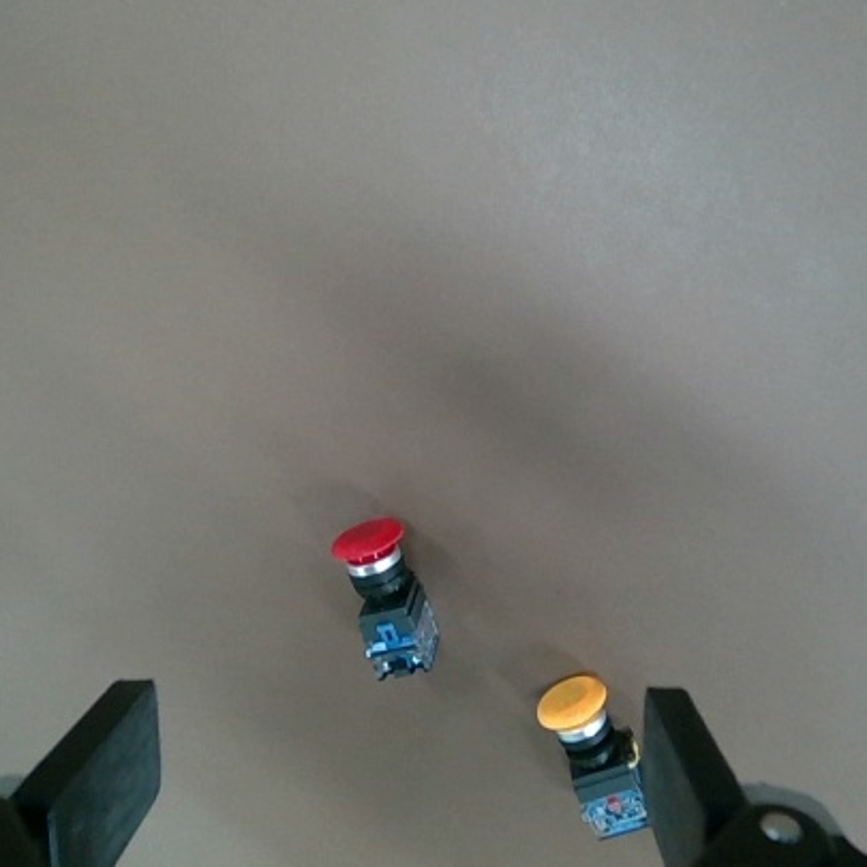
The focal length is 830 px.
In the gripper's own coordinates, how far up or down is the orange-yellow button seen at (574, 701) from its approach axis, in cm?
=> 12.4 centimeters down.
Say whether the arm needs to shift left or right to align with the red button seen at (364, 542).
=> Left.
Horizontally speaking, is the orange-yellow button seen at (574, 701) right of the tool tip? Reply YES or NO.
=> YES.
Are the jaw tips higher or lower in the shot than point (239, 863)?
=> Higher.
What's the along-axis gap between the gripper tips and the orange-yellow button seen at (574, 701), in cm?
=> ~25.2 centimeters.
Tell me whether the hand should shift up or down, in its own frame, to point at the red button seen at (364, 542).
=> Down.
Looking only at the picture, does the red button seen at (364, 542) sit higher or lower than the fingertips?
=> Higher.
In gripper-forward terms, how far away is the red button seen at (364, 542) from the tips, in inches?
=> ~10.0 inches.
